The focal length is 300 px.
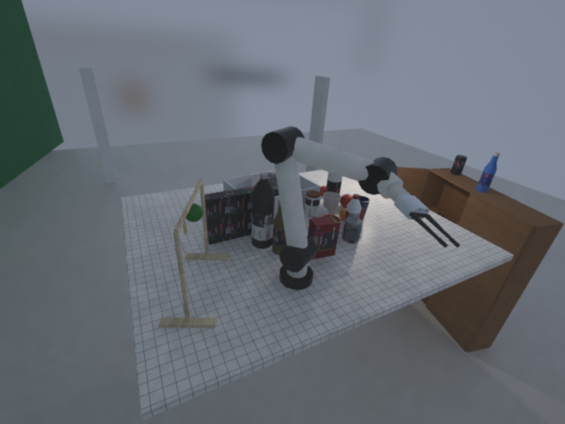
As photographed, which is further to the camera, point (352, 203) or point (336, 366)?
point (336, 366)

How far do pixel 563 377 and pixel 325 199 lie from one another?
5.820 feet

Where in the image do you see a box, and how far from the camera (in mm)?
[229, 214], 1197 mm

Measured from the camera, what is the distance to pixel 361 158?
2.875ft

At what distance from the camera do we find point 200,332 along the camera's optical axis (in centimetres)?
84.6

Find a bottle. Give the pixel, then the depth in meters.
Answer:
(263,213), 1.135 meters

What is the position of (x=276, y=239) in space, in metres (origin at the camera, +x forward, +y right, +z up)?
(1.153, -0.023, -0.106)

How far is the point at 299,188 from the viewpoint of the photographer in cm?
90.9

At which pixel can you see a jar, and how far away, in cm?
(352,230), 124.7 cm

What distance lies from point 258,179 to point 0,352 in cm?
174.6

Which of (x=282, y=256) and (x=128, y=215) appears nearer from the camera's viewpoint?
(x=282, y=256)

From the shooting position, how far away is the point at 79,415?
141.1cm

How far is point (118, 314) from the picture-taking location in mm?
1942

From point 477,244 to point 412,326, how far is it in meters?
0.900

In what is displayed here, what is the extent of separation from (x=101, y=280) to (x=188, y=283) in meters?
1.592

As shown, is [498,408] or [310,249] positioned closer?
[310,249]

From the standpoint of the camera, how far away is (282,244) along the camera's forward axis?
116.1cm

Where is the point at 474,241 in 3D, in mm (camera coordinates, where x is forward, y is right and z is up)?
(1359, 879, -134)

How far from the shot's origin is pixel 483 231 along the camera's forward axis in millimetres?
1655

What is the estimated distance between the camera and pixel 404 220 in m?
1.499
